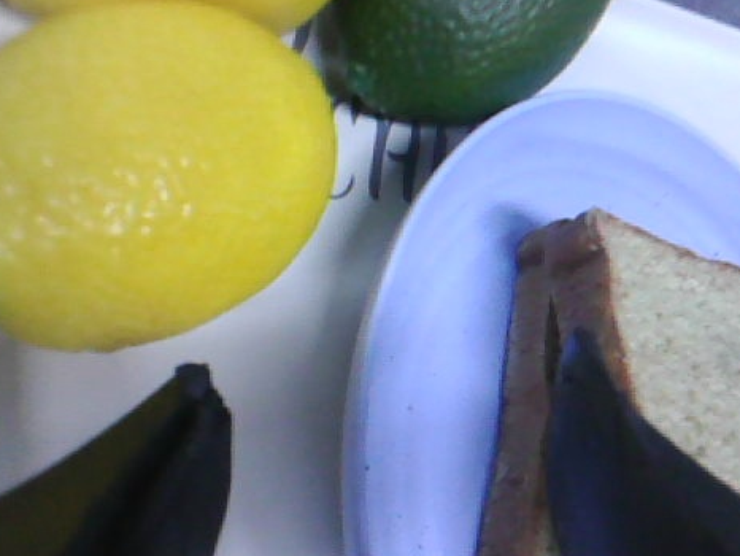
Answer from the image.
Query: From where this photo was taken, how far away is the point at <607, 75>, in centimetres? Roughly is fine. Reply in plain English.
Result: The point at <607, 75> has a depth from the camera of 29 centimetres.
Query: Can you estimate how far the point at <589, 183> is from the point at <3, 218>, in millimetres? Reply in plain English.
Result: Straight-line distance, the point at <3, 218> to the point at <589, 183>: 183 millimetres.
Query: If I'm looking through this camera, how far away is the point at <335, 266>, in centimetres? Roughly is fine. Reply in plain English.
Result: From the viewpoint of this photo, the point at <335, 266> is 21 centimetres away.
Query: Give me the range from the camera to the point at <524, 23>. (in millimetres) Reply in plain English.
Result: The z-distance from the camera to the point at <524, 23> is 186 millimetres.
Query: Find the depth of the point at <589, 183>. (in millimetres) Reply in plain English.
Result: From the lens, the point at <589, 183> is about 252 millimetres away.
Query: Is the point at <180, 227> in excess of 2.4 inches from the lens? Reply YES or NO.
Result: YES
